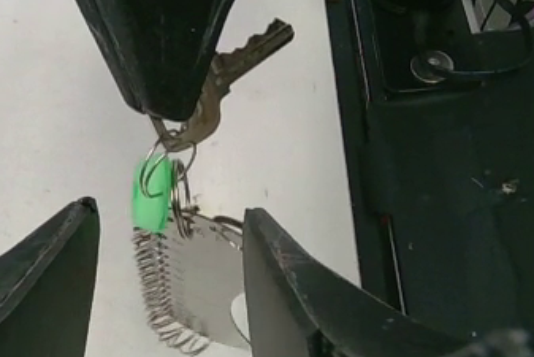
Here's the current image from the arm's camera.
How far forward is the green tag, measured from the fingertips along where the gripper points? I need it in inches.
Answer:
0.7
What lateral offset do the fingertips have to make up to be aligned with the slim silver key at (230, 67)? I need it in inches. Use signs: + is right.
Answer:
0.6
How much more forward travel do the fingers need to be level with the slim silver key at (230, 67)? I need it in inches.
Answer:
1.6
